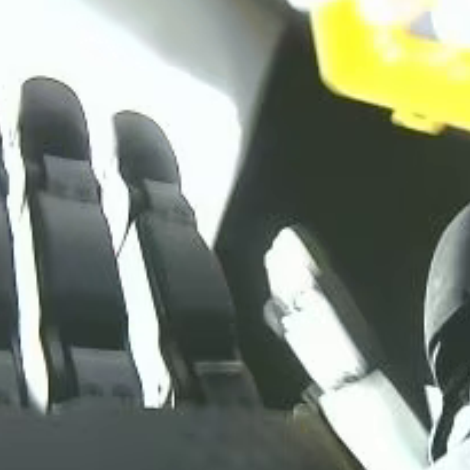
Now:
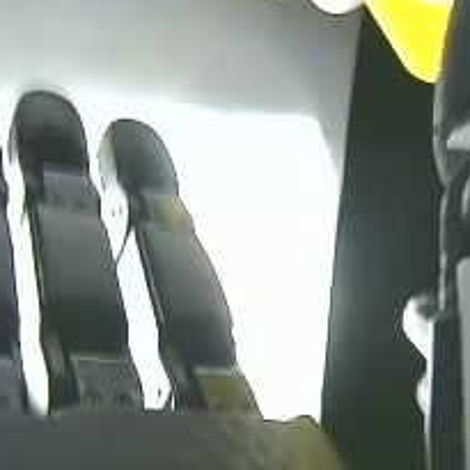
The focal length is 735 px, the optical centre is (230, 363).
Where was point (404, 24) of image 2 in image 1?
[333, 41]
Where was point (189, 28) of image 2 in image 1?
out of view
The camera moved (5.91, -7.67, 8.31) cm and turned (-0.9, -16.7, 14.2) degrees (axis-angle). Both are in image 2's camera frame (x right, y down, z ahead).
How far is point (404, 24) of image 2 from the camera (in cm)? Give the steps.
Match in image 1: (333, 41)
Lens distortion: too large to triangulate
Depth ≈ 35.4 cm
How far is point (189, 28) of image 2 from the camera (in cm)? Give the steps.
Match in image 1: out of view, so can't triangulate
Depth ≈ 45.4 cm
